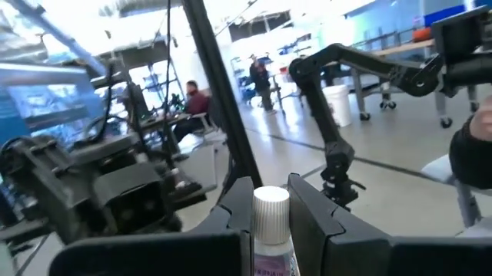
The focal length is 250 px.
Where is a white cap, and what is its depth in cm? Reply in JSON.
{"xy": [272, 231], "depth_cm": 9.3}
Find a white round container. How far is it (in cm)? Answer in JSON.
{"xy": [335, 92], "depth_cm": 352.2}
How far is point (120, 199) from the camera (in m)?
0.198
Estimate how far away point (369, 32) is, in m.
4.617
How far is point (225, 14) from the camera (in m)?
5.081
